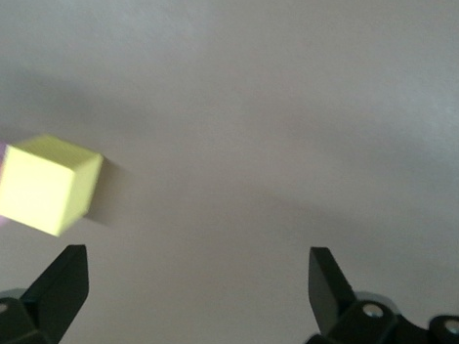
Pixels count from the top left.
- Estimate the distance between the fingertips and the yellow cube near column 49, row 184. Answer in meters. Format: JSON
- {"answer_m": 0.205}
